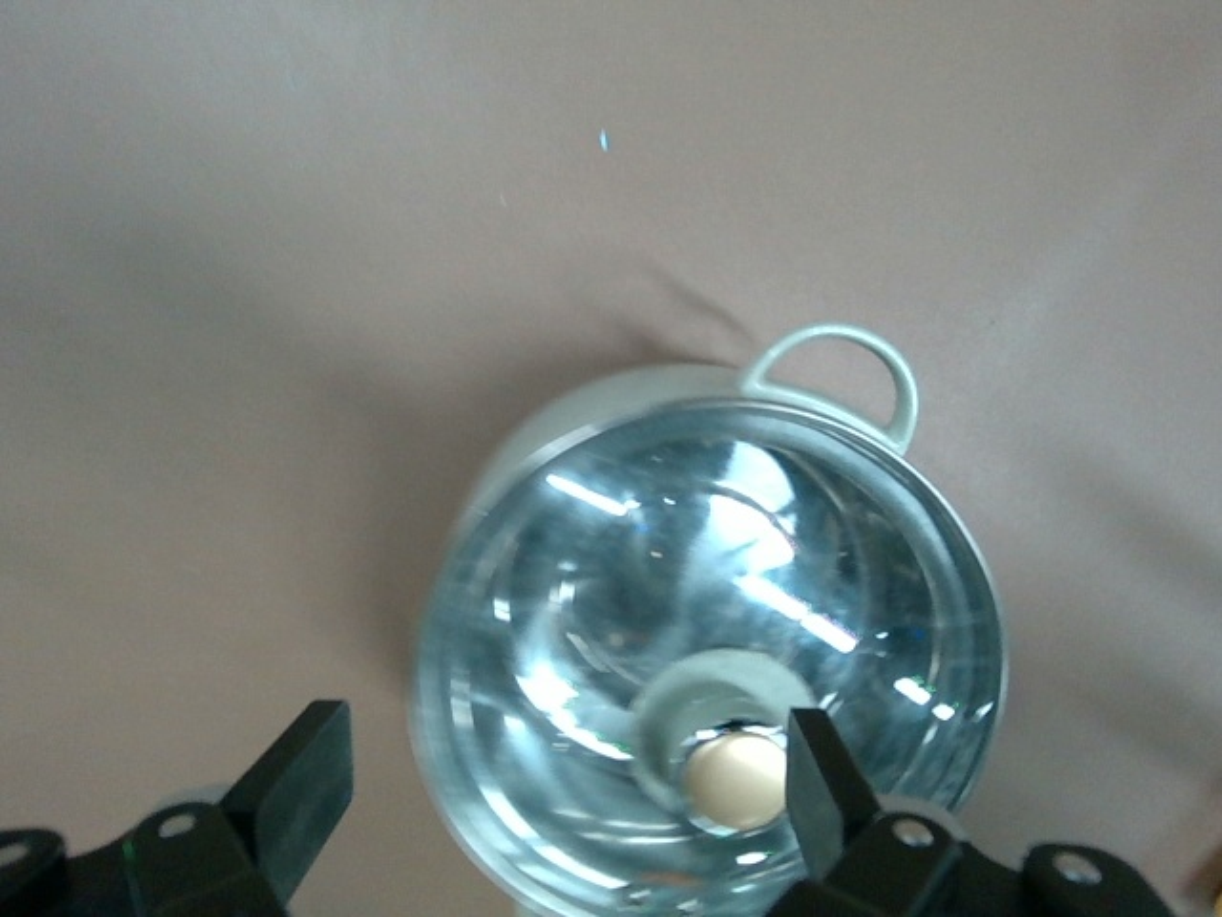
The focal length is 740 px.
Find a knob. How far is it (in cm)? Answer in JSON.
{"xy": [736, 774], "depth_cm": 23.7}
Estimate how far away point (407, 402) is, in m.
0.402
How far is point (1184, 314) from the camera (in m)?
0.412
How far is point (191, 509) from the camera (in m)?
0.408
